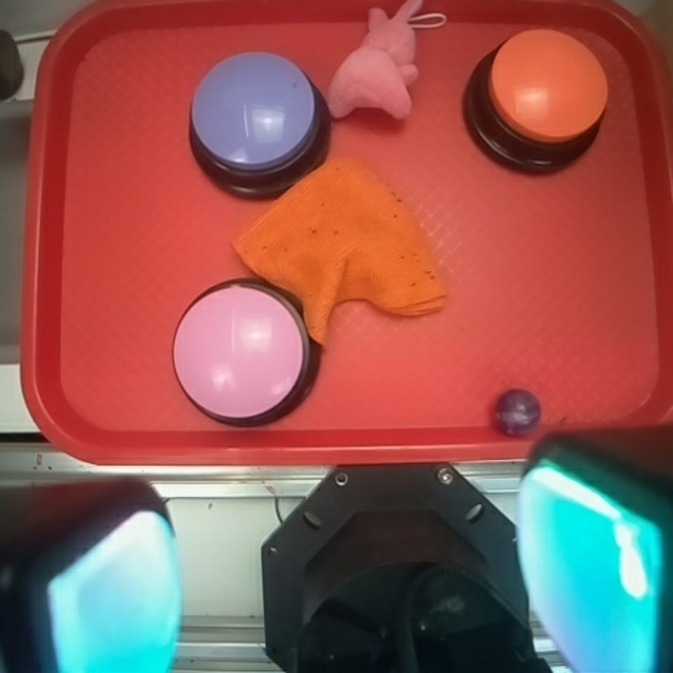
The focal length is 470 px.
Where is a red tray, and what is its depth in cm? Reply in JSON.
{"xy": [635, 206], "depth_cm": 29.2}
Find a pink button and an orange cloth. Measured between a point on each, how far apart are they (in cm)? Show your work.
Pink button: at (244, 348), depth ≈ 24.7 cm
Orange cloth: at (341, 253), depth ≈ 24.7 cm
Difference across the image ≈ 7.1 cm
Depth difference = 24.7 - 24.7 = 0.0 cm
Total distance = √(difference across the image² + depth difference²) = √(7.1² + 0.0²) = 7.1 cm
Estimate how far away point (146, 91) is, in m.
0.290
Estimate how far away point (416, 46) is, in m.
0.296
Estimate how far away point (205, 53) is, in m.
0.293
